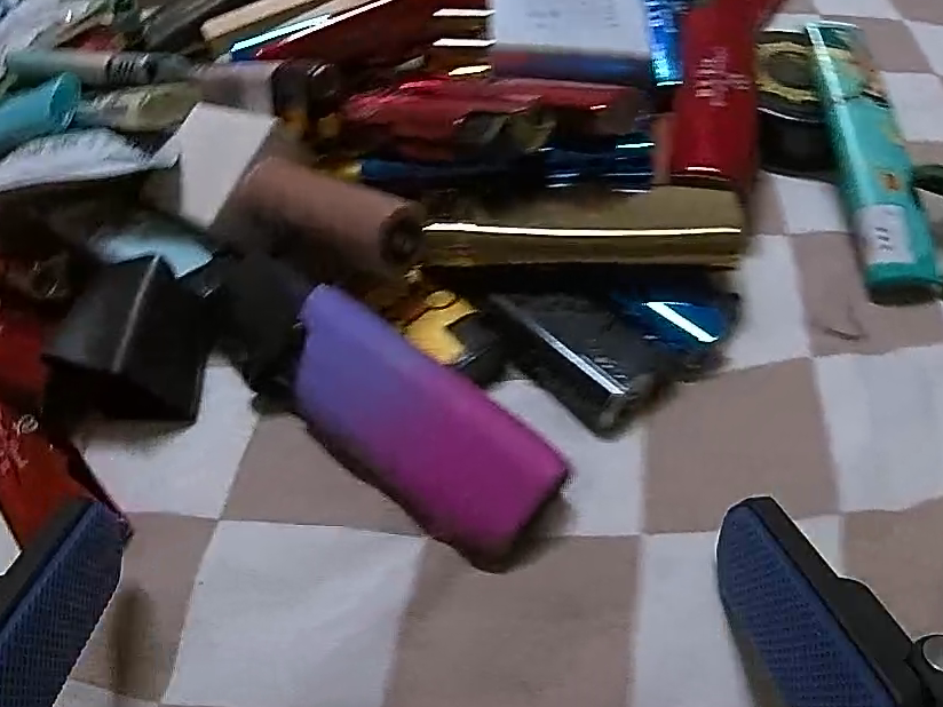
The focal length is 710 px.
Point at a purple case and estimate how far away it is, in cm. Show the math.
Position in the image: (445, 451)
Endpoints: (369, 475), (450, 371)
Apparent span = sqrt((450 - 369)^2 + (475 - 371)^2) = 132 px
Real span ≈ 2.4 cm
Depth = focal length * real span / apparent span = 710 * 2.4 / 132 = 12.9 cm
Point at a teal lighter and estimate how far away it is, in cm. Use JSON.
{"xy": [889, 223], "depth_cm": 14.2}
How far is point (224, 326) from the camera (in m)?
0.152
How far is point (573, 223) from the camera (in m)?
0.148
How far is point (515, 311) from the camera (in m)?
0.147
